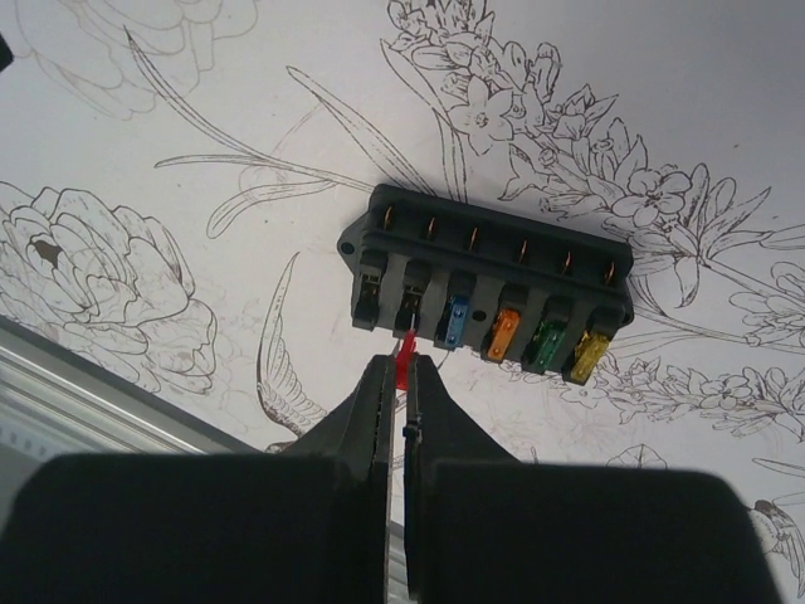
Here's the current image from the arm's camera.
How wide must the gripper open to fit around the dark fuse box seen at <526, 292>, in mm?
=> 49
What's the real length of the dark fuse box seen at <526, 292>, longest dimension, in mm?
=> 110
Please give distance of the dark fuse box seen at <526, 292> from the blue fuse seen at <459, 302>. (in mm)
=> 22
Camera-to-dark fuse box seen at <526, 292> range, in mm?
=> 161
